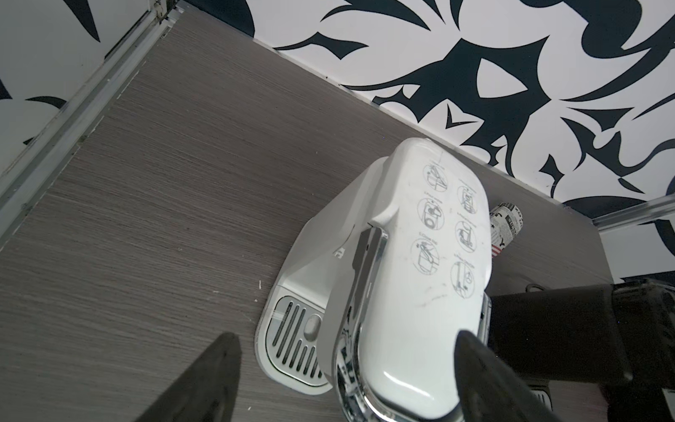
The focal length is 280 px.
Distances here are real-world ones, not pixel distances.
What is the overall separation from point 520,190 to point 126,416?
2.622 ft

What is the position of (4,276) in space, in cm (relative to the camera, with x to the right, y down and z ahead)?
(-31.2, 5.6, 27.4)

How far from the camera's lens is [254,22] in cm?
48.6

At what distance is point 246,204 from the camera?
1.288 feet

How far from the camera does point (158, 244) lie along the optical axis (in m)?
0.33

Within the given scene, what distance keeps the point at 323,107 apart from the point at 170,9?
29.1 cm

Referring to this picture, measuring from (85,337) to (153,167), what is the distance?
181mm

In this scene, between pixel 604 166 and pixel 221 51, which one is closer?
pixel 221 51

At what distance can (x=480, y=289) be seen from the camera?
193 millimetres

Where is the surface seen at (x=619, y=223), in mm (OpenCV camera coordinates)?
(795, 32, 790)

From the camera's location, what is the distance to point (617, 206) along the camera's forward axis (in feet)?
2.55

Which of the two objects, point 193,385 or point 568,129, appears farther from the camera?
point 568,129

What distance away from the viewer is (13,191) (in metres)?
0.30

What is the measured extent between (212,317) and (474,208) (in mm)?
297

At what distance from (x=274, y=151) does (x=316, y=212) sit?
11.1 cm

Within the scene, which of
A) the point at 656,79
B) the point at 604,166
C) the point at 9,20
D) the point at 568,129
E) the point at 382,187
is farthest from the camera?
the point at 604,166

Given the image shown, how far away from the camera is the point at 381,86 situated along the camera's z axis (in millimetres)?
565

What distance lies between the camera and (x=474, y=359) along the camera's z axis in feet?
0.31

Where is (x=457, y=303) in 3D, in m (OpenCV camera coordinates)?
(0.075, 0.053, 0.179)

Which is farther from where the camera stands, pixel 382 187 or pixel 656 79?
pixel 656 79

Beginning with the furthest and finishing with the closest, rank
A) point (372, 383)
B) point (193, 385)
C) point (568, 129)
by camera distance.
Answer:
point (568, 129) > point (372, 383) > point (193, 385)

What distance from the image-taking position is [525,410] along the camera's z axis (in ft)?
0.24

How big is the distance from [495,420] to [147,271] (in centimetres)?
34.8
